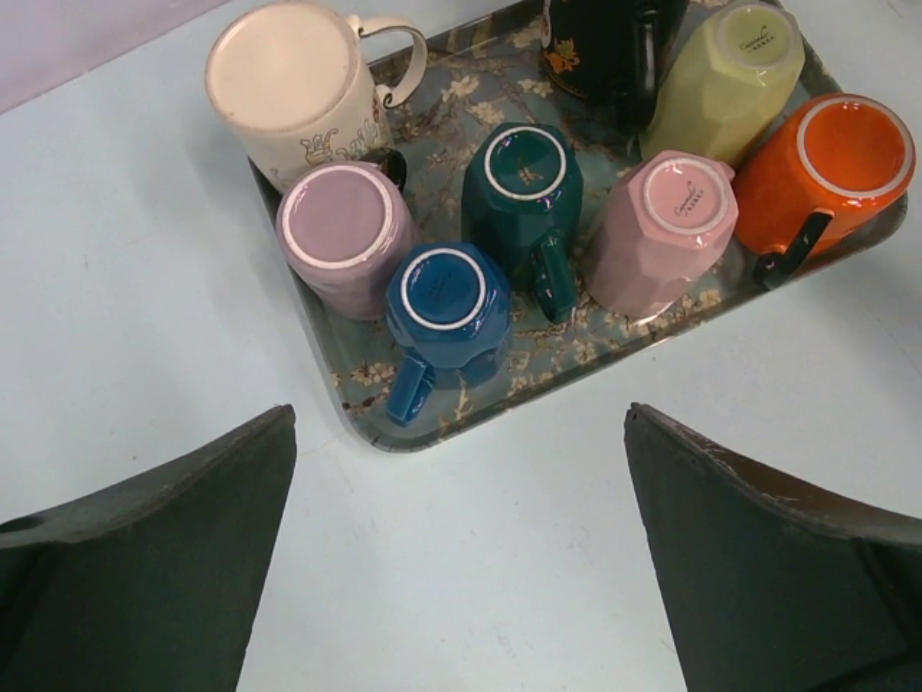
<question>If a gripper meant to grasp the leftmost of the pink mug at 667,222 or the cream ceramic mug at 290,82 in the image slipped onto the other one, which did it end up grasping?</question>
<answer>the pink mug</answer>
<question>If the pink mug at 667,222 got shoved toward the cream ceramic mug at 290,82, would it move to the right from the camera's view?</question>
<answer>no</answer>
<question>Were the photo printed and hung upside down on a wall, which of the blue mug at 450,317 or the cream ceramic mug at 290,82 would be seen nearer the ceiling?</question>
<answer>the blue mug</answer>
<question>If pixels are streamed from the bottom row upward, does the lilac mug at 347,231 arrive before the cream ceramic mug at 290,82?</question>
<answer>yes</answer>
